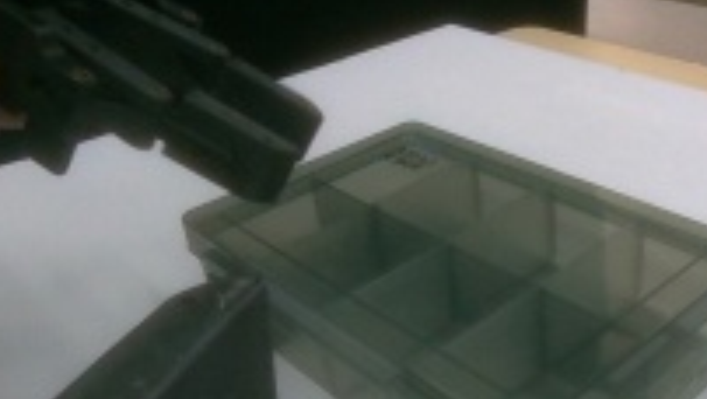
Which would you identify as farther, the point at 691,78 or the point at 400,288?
the point at 691,78

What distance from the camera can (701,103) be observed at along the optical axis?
0.484 metres

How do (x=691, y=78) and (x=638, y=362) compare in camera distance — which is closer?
(x=638, y=362)

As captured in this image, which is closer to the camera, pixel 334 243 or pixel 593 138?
pixel 334 243

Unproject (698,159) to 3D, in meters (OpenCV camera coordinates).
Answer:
(0.199, -0.024, 0.417)

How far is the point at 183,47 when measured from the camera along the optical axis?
298 mm

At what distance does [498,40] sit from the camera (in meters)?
0.643

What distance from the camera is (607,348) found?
24.5cm

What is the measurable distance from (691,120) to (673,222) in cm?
20.7

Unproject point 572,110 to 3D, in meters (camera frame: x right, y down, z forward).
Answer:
(0.147, -0.061, 0.502)

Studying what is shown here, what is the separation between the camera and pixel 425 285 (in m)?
0.300

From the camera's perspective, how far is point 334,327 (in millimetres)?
258

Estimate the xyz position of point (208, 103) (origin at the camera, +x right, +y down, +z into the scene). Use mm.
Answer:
(-45, -31, 262)

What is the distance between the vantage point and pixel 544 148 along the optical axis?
1.493ft

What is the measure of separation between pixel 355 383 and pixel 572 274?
0.295 feet

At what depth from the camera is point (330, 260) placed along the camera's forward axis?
33.2 centimetres

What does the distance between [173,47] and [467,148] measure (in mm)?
145

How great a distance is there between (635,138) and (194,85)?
0.275 metres

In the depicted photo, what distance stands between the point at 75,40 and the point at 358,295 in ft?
0.397

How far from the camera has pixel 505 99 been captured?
527 millimetres

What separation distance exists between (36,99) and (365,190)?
17.5 cm

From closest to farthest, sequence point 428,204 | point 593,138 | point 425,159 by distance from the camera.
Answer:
point 428,204
point 425,159
point 593,138

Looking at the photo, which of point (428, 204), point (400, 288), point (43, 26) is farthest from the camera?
point (428, 204)
